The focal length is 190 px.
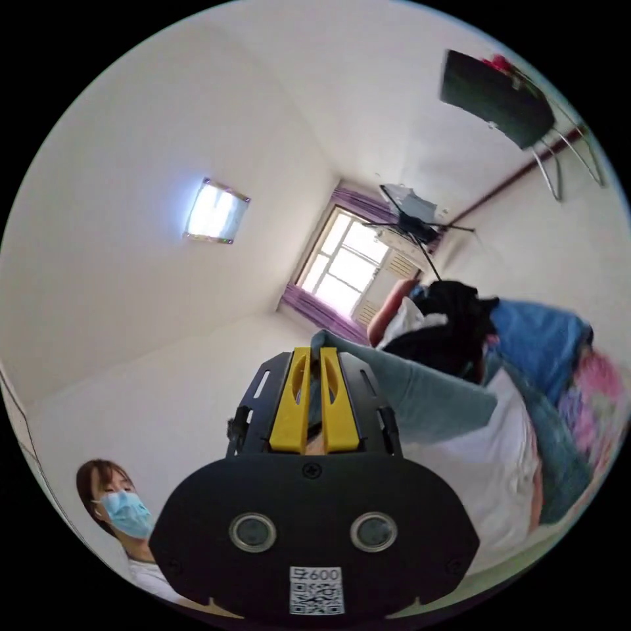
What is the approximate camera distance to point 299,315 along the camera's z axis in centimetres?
439.3

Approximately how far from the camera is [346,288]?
4.113 meters

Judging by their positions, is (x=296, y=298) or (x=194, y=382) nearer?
(x=194, y=382)

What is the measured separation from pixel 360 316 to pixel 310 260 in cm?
169.1

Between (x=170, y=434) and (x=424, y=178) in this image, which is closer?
(x=170, y=434)

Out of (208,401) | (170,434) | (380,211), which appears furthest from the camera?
(380,211)

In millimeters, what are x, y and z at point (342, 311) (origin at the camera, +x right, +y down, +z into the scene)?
(609, -345, 4169)

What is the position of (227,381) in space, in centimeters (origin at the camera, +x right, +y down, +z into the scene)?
(-114.8, 71.6, 222.0)

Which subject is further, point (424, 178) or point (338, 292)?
point (338, 292)

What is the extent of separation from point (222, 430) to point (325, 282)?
3.532 meters

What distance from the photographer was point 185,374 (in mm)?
1943

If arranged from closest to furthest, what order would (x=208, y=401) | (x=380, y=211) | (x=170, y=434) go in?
(x=170, y=434), (x=208, y=401), (x=380, y=211)

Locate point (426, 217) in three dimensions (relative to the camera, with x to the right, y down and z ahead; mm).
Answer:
(1694, -1652, 2277)

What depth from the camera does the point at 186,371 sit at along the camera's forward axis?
1.989 metres

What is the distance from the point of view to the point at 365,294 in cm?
393.8

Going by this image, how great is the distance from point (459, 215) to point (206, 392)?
466.3cm

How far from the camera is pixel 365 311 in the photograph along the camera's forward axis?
3.994 meters

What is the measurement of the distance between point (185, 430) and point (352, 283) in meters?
3.915

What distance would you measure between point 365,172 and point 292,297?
3052 mm

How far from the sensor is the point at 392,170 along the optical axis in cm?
223.7

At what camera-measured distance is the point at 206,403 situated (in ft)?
5.893

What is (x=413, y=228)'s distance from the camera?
2.229 meters

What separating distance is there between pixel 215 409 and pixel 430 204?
4.041 metres
